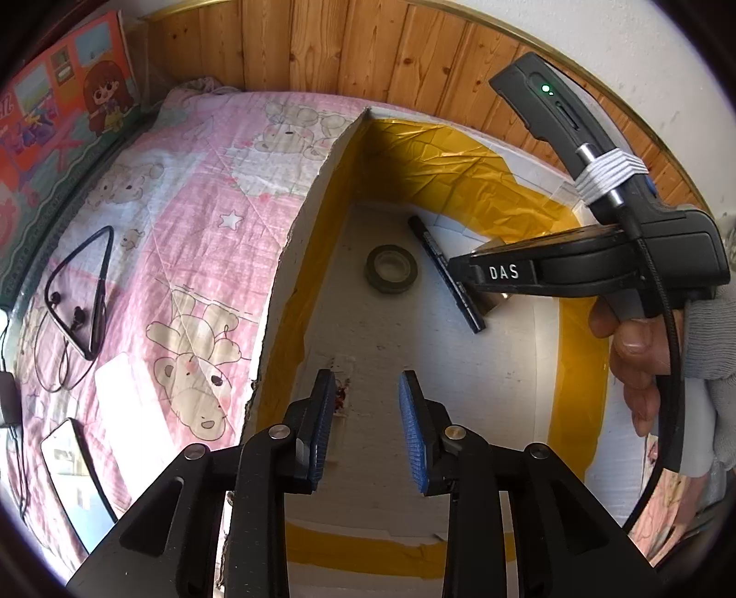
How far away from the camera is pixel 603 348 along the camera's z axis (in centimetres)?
16.0

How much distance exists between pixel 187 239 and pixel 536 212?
35.1 cm

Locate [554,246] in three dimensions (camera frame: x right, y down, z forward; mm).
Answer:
(62, -19, 77)

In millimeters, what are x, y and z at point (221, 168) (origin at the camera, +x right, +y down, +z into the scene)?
(-177, -169, 292)

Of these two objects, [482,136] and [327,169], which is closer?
[327,169]

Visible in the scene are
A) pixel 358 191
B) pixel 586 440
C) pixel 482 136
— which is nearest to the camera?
pixel 586 440

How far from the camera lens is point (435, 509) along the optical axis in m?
0.173

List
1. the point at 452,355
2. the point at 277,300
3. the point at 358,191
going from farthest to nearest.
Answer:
the point at 358,191, the point at 452,355, the point at 277,300

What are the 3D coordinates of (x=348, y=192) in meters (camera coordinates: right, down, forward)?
(-0.014, -0.103, 0.245)

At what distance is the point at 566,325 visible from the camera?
212 millimetres

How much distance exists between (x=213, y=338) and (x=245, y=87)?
0.484 m

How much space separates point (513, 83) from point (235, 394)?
0.250m

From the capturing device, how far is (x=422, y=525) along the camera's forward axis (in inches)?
6.55

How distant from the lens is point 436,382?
0.221m

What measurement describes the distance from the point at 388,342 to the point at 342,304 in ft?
0.160

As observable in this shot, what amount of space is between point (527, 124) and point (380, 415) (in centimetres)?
20.2

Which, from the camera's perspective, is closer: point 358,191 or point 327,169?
point 327,169

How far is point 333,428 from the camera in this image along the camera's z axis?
0.192m

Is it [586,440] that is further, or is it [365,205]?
[365,205]

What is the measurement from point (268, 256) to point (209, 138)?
9.87 inches

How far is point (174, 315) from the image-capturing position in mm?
209

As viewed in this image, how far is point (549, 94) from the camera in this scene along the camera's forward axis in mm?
64

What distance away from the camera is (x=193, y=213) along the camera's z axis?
0.843 ft
